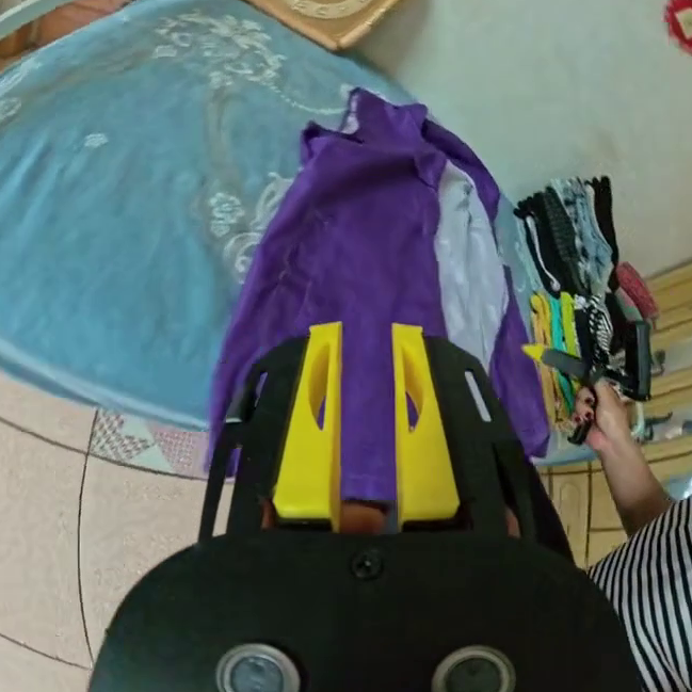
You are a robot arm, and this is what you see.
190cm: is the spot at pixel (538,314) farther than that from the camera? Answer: no
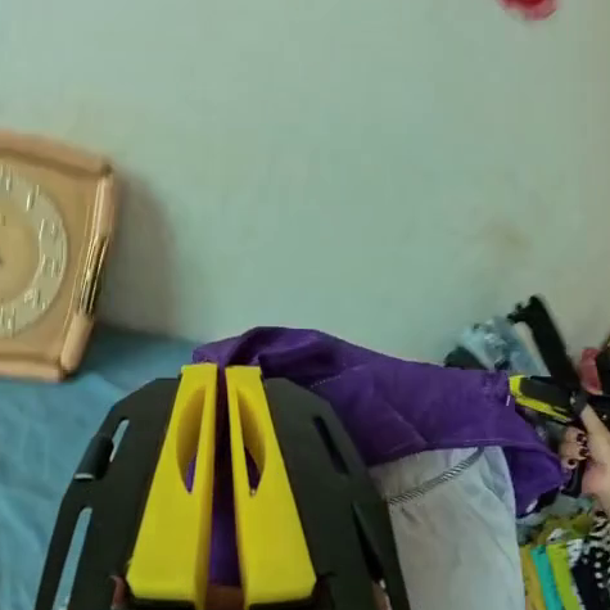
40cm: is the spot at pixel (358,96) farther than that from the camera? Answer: yes
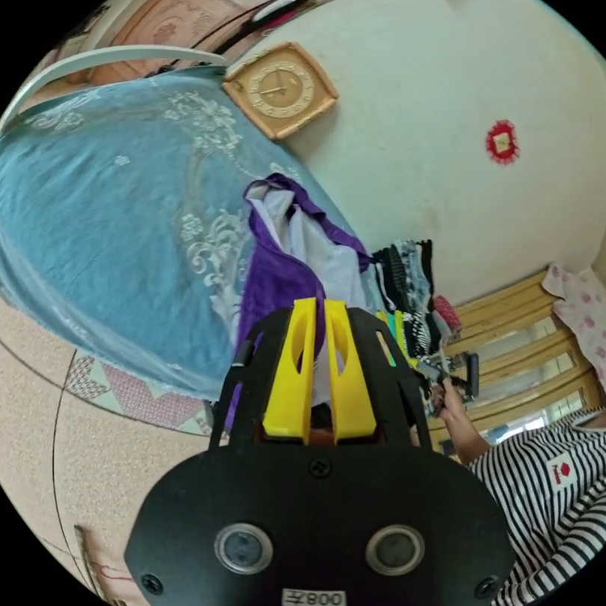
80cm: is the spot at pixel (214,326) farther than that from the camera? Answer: no
